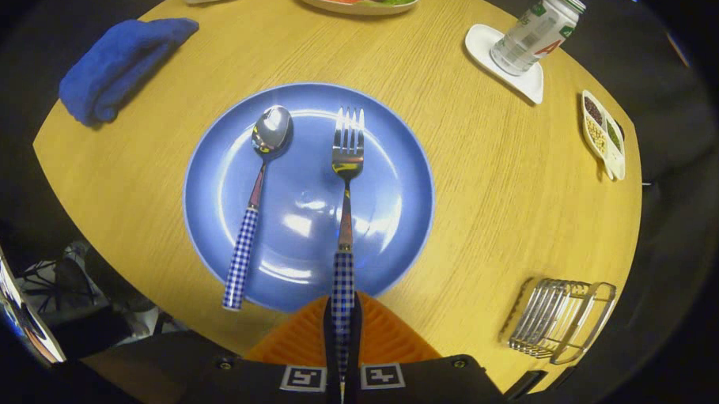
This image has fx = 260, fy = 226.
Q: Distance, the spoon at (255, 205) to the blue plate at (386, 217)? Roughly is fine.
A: 108 millimetres
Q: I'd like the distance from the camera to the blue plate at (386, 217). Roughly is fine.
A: 220 millimetres
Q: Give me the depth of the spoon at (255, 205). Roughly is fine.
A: 193 millimetres
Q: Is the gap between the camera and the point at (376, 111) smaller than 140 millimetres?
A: no
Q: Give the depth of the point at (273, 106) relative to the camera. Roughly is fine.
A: 207 millimetres
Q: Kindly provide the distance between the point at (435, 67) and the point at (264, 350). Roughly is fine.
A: 343 millimetres
